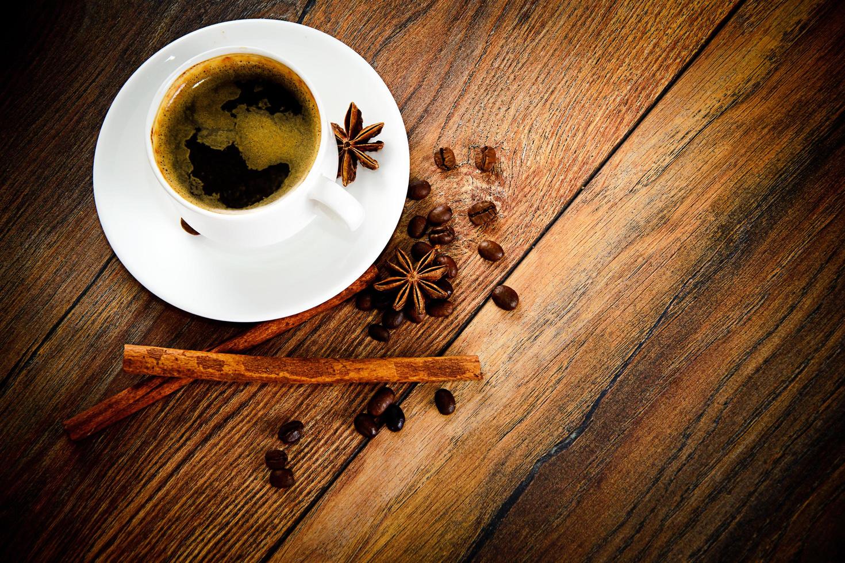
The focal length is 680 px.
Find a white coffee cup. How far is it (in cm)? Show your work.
Position in the image: (280, 208)
Opposite edges: (149, 105), (354, 228)
Size in pixels = sqrt((354 - 149)**2 + (228 - 105)**2) = 239 px
Real size ~ 9.8 cm
Depth = focal length * real size / size in pixels = 680 * 9.8 / 239 = 27.9 cm
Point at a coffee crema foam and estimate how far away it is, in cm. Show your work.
Position in the image: (235, 131)
Opposite edges: (156, 160), (315, 103)
Size in pixels = sqrt((315 - 156)**2 + (160 - 103)**2) = 169 px
Real size ~ 7.3 cm
Depth = focal length * real size / size in pixels = 680 * 7.3 / 169 = 29.4 cm
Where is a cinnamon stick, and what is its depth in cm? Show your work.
Position in the image: (293, 367)
Opposite edges: (123, 362), (481, 375)
Size in pixels = sqrt((481 - 123)**2 + (375 - 362)**2) = 358 px
Real size ~ 17.6 cm
Depth = focal length * real size / size in pixels = 680 * 17.6 / 358 = 33.4 cm
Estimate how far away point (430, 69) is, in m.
0.355
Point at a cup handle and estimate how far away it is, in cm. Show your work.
Position in the image: (338, 201)
Opposite edges: (316, 182), (363, 222)
Size in pixels = sqrt((363 - 316)**2 + (222 - 182)**2) = 62 px
Real size ~ 2.5 cm
Depth = focal length * real size / size in pixels = 680 * 2.5 / 62 = 27.4 cm
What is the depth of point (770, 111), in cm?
35.5
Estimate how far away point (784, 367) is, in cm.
35.3
